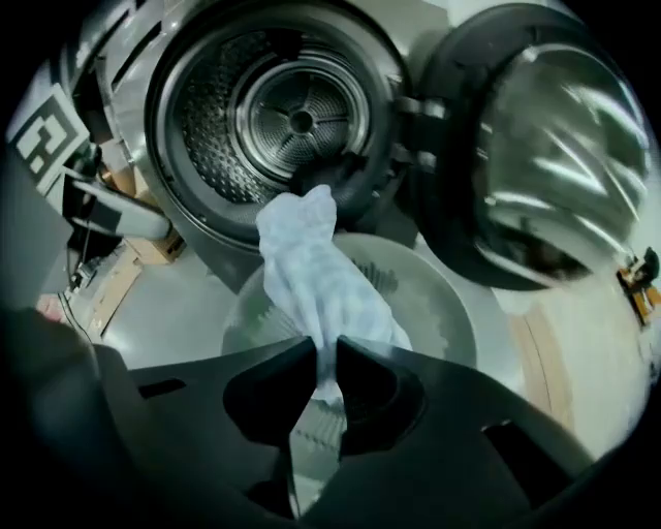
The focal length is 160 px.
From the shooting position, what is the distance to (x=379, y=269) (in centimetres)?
30.5

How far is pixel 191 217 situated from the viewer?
0.28 meters

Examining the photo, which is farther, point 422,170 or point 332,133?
point 332,133

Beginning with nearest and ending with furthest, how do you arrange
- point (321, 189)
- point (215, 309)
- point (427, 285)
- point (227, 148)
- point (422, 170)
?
point (422, 170)
point (427, 285)
point (321, 189)
point (227, 148)
point (215, 309)

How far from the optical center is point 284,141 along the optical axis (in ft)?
1.76

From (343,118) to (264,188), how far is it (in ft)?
1.44

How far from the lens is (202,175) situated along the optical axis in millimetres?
370

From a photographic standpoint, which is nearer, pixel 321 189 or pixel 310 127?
pixel 321 189

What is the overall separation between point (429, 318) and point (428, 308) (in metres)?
0.02

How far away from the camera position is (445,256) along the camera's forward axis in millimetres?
247

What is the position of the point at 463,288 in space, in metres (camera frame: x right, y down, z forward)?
(0.427, 0.085, 0.409)

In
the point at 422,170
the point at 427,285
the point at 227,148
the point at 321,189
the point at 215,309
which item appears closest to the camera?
the point at 422,170

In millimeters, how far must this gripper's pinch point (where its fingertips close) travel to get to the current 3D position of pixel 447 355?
204

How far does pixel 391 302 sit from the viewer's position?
0.34 metres

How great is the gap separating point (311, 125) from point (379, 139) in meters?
0.48

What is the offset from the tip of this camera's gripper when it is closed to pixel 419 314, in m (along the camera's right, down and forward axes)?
(0.173, 0.044, 0.152)

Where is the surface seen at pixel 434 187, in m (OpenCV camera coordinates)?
(0.133, -0.096, 0.167)

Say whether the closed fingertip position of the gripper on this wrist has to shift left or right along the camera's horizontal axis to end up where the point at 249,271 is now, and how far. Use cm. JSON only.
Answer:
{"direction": "left", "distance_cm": 22.1}

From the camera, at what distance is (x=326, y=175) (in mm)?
442

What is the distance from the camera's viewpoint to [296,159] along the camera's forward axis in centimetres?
60.0

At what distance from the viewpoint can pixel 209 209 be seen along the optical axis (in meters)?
0.28

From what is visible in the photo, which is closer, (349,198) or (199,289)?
(349,198)

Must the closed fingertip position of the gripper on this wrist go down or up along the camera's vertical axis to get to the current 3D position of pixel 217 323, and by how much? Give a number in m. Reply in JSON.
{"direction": "down", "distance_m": 0.190}

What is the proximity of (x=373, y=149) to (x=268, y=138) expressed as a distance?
563 mm

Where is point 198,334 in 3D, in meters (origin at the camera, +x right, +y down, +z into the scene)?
(-0.540, 0.296, 0.496)

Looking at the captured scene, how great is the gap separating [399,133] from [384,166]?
0.185 ft

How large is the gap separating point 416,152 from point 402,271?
19.0cm
